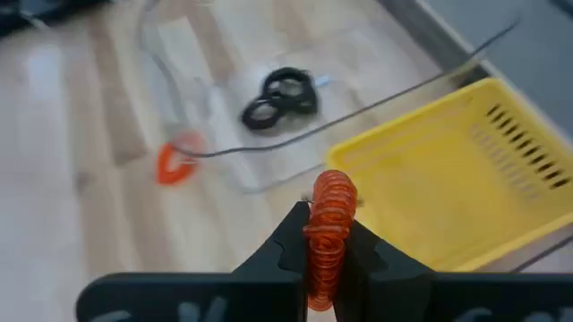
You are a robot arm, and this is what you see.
(1) depth of the red keychain at (330,233)
No need to be exact. Write numbers in words.
Solution: Seventy-four millimetres
(2) What is the Euclidean distance between the red keychain at (330,233) and pixel (175,77)? No need to be exact. Write numbers in words.
Solution: Three hundred thirty millimetres
(3) Which is the more faraway one, pixel (549,114) or pixel (175,77)?
Solution: Pixel (175,77)
